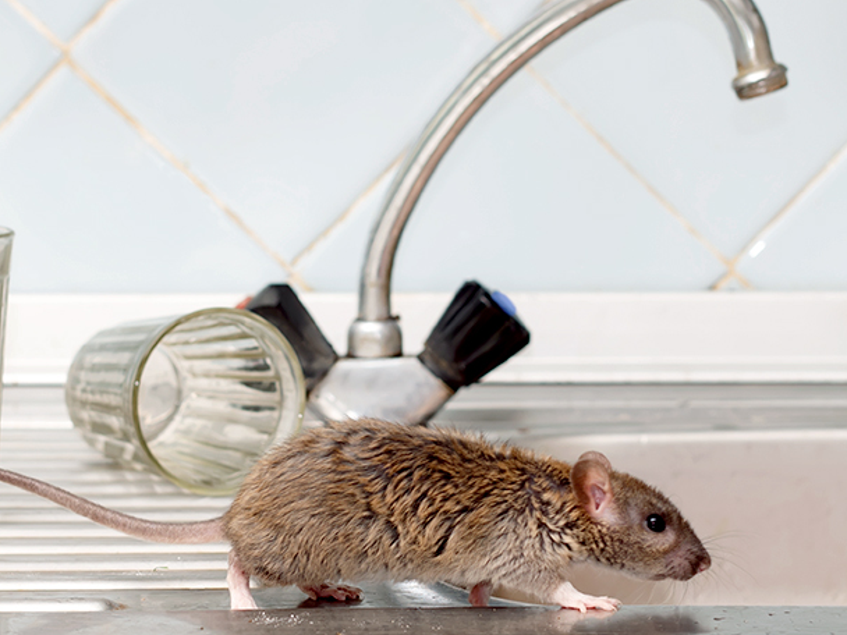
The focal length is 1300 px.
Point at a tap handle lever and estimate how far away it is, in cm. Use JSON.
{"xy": [472, 336], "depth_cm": 50.7}
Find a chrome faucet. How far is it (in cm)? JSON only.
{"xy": [376, 318], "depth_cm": 52.2}
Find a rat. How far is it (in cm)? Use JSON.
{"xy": [414, 517], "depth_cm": 36.9}
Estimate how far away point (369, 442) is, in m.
0.385
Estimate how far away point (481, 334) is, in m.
0.506
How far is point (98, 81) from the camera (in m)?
0.607
